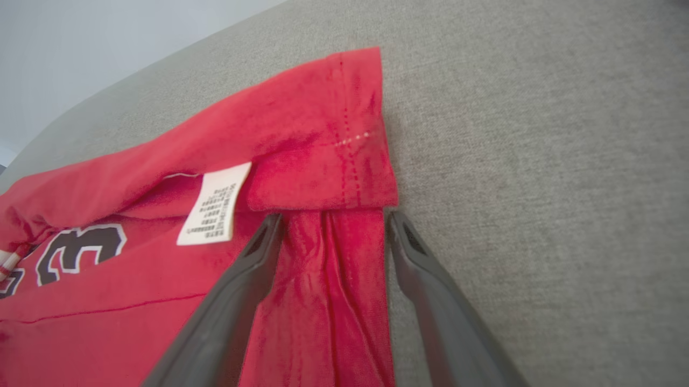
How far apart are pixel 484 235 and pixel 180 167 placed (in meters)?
0.129

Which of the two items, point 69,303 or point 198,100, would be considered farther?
point 198,100

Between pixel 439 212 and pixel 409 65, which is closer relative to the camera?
pixel 439 212

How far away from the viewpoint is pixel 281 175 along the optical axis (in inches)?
4.20

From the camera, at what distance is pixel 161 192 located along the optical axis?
0.134 meters

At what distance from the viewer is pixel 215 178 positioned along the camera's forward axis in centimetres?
11.5

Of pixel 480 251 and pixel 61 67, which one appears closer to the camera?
pixel 480 251

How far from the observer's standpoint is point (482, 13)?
14.0cm

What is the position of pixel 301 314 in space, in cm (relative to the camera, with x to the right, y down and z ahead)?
(-1.6, 3.7, 9.6)

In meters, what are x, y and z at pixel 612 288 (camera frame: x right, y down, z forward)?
(0.075, 0.021, 0.071)

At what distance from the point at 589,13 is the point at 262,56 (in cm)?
20.2

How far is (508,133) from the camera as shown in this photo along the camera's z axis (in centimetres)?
10.1

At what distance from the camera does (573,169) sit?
87 mm

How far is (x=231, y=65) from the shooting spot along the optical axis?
21.8cm

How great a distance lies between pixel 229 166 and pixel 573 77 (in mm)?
148

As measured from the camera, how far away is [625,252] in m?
0.073

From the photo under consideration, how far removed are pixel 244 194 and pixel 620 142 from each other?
0.140 m

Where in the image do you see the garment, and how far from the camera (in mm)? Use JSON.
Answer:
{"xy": [301, 134], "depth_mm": 102}
